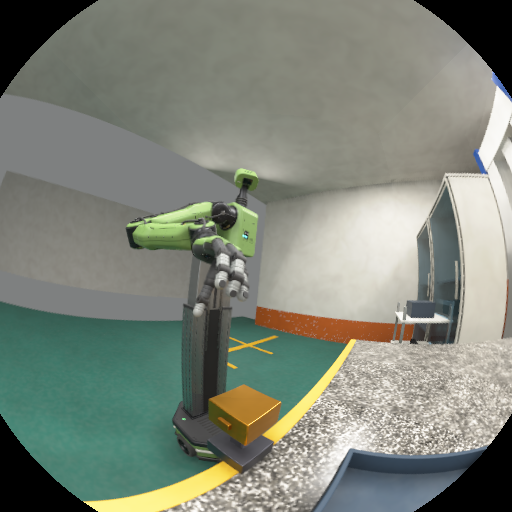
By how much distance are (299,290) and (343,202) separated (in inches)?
87.70

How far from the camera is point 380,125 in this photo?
5.505ft

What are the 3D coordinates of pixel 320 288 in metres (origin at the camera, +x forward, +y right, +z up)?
(3.651, 1.373, -0.692)

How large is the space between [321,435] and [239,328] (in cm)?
404.4

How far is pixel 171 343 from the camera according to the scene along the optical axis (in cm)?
236.8

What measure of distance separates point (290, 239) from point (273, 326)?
2171mm

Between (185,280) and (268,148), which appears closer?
(268,148)

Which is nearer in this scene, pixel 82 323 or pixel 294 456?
pixel 294 456

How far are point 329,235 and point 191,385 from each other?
3.731m

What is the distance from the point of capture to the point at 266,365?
211.2cm

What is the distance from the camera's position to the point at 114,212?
17.355 feet

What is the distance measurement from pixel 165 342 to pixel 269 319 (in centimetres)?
262.9

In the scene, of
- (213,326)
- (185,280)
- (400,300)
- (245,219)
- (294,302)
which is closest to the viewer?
(245,219)

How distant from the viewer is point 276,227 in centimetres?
467.3

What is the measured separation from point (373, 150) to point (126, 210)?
25.728ft

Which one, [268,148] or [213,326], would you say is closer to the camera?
[213,326]

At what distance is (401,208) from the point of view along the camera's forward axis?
274.1cm

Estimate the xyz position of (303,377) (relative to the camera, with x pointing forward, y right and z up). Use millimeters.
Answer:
(1781, 569, -1455)

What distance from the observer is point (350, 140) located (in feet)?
7.171

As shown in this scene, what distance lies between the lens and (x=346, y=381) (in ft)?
1.247

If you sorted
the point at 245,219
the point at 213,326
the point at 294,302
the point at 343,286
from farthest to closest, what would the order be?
the point at 294,302, the point at 343,286, the point at 213,326, the point at 245,219

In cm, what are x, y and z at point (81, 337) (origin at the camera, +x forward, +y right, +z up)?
(146.4, -238.3, -111.3)

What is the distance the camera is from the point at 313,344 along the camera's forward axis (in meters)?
3.075
